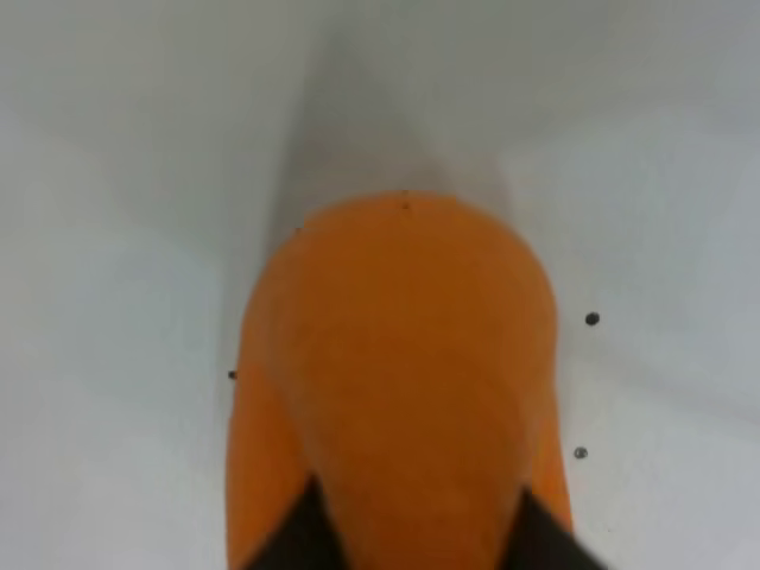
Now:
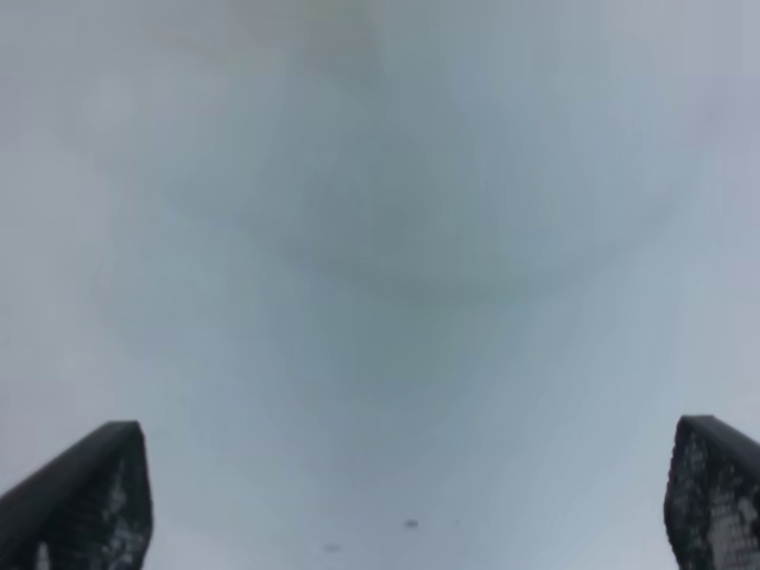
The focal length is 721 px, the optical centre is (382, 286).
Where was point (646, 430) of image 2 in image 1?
out of view
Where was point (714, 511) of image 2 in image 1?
on the gripper
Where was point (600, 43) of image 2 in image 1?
out of view
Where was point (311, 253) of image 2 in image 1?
out of view
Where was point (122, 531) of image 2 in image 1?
on the gripper
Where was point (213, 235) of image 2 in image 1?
out of view
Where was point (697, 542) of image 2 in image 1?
on the gripper
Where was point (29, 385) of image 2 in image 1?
out of view
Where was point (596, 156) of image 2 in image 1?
out of view
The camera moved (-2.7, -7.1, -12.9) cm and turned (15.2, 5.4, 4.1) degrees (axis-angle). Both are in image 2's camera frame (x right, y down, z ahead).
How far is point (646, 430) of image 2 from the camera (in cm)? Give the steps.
Match in image 1: out of view, so can't triangulate
Estimated depth ≈ 25.1 cm
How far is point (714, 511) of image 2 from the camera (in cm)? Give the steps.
Match in image 1: it moves with the camera, so can't triangulate
Estimated depth ≈ 10.5 cm
